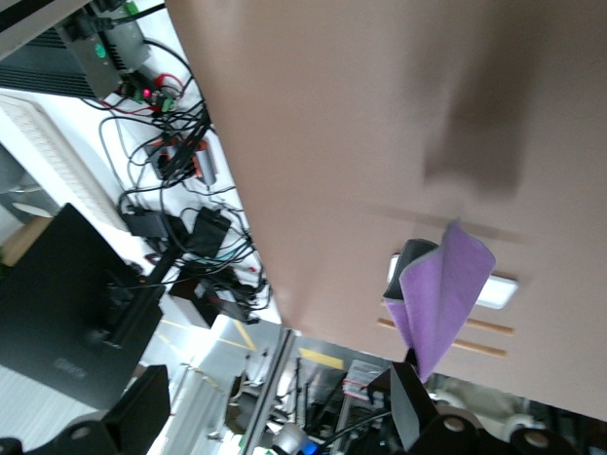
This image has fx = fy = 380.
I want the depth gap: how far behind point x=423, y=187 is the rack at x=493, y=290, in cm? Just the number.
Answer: 12.3
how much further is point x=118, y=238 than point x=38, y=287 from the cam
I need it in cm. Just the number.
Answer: 43.9
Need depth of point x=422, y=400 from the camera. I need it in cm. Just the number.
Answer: 11.7
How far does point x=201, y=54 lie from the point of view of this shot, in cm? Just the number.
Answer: 54.1
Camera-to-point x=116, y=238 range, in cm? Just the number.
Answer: 117.7
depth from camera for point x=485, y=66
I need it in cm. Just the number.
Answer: 42.4
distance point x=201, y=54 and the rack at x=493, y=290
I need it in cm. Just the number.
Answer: 65.5
